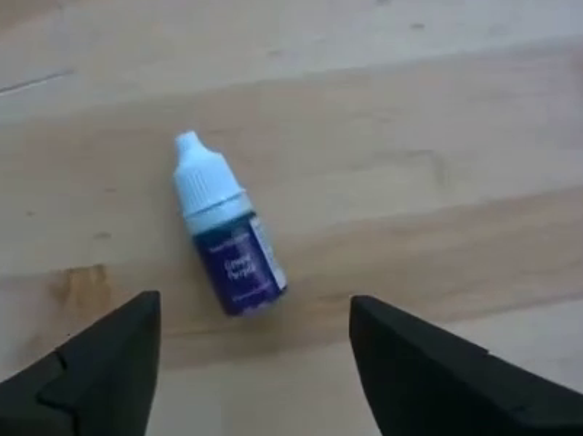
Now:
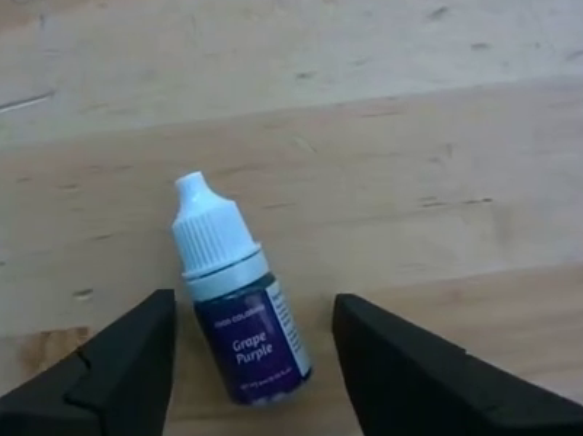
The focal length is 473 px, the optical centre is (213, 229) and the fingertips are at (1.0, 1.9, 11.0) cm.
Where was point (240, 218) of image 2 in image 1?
[227, 168]
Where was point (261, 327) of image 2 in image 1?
[247, 250]
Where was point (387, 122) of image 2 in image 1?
[343, 90]
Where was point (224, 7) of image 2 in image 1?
out of view
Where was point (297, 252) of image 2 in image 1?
[273, 195]
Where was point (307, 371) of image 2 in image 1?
[284, 285]
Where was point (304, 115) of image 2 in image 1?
[277, 85]
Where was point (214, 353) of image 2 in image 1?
[209, 274]
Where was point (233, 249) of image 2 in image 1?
[222, 192]
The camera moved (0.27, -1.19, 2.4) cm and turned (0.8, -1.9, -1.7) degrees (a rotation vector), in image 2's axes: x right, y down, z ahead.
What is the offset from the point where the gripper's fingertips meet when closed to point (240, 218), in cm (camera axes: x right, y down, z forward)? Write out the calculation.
Same point in image 1: (227, 168)
Lens distortion: small
Corrected for the turn = (227, 168) rotated by (-0.8, 1.9, 1.7) degrees = (244, 175)
Shift in y = 175 - 218 = -43 px
Pixels from centre = 175 - 229 = -54 px
Depth = (focal length × move down - pixels from centre × move ahead) / shift = (473 × (-1.19) - (-54) × 2.4) / (-43) = (-562.87 - (-129.6)) / (-43) = -433.27 / (-43) = 10.1 cm
Right of the camera = (x - centre x) × depth / focal length = (240 - 213) × 10.1 / 473 = 0.6 cm
Down from the camera = (y - centre y) × depth / focal length = (218 - 229) × 10.1 / 473 = -0.2 cm
Offset = (right, down, depth) - fingertips = (0.6, -0.2, 10.1) - (1.0, 1.9, 11.0) = (-0.4, -2.1, -0.9) cm
Between the fingers? no
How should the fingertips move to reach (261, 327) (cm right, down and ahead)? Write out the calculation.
Same point in image 1: (247, 250)
Lens distortion: small
Corrected for the turn = (247, 250) rotated by (-0.8, 1.9, 1.7) degrees = (262, 258)
Shift in y = 258 - 327 = -69 px
Pixels from centre = 258 - 229 = 29 px
Depth = (focal length × move down - pixels from centre × move ahead) / shift = (473 × (-1.19) - 29 × 2.4) / (-69) = (-562.87 - 69.6) / (-69) = -632.47 / (-69) = 9.2 cm
Right of the camera = (x - centre x) × depth / focal length = (261 - 213) × 9.2 / 473 = 0.9 cm
Down from the camera = (y - centre y) × depth / focal length = (327 - 229) × 9.2 / 473 = 1.9 cm
Offset = (right, down, depth) - fingertips = (0.9, 1.9, 9.2) - (1.0, 1.9, 11.0) = (-0.1, 0.0, -1.8) cm
Between the fingers? yes
